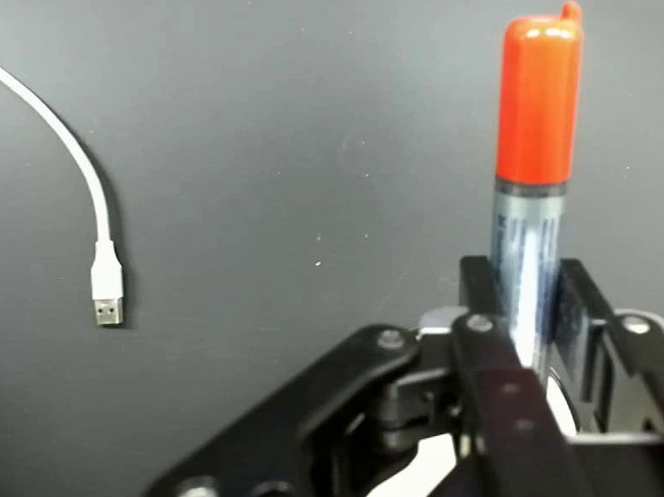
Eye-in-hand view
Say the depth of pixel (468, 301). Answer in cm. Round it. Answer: Approximately 14 cm.
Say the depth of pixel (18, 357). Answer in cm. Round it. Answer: Approximately 32 cm.
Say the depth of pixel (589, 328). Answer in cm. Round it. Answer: Approximately 13 cm.
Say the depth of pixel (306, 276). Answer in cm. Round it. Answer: Approximately 32 cm.
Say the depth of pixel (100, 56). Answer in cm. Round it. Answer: Approximately 33 cm.
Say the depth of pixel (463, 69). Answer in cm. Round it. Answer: Approximately 33 cm.
